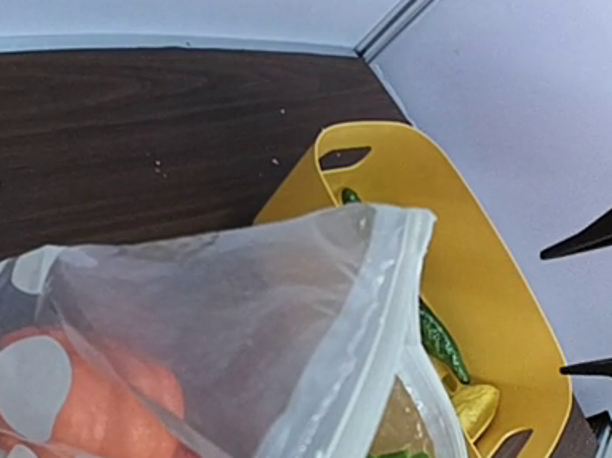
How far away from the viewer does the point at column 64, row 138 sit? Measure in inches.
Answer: 15.6 in, roughly.
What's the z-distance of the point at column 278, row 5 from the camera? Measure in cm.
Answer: Looks like 64.1 cm.
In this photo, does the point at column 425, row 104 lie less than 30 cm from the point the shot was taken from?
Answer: nope
